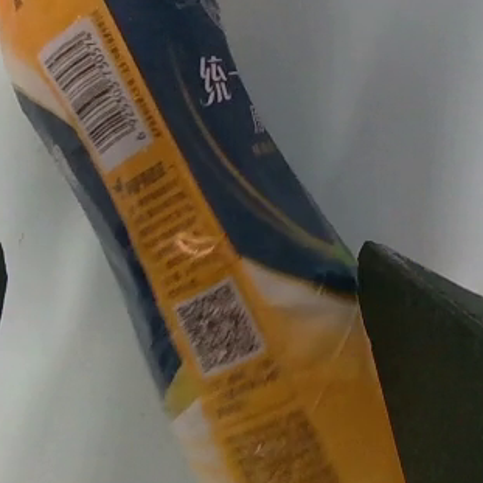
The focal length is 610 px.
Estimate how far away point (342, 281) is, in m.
0.139
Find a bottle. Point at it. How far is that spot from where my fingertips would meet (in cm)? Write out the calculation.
Where the fingertips would meet: at (179, 256), depth ≈ 14.9 cm
Bottle: at (236, 277), depth ≈ 13.4 cm
Forward = object depth - fingertip depth = 13.4 - 14.9 = -1.5 cm
Right of the fingertips ≈ 1.3 cm
Down from the fingertips ≈ 0.3 cm
Total distance = √(forward² + right² + down²) = √((-1.5)² + 1.3² + 0.3²) = 2.0 cm
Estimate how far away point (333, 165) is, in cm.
19.8
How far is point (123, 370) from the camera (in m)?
0.205
